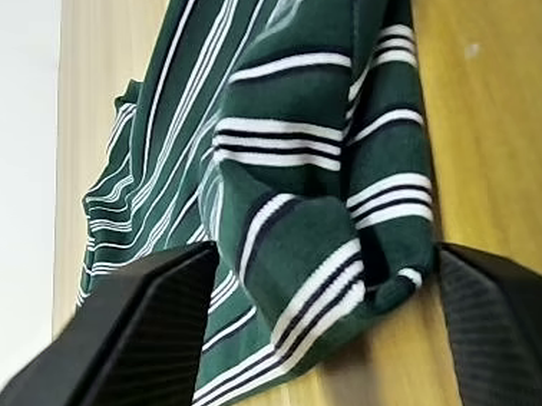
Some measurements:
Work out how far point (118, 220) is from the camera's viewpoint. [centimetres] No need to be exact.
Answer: The camera is 31 centimetres from point (118, 220).
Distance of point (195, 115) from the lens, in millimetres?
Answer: Depth: 220 millimetres.
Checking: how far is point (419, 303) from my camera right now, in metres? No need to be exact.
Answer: Estimated at 0.10 metres.
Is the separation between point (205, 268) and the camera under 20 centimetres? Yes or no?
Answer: yes
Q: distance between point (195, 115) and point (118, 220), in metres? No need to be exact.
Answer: Roughly 0.13 metres.
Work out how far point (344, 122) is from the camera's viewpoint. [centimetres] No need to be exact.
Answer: It's 11 centimetres away.
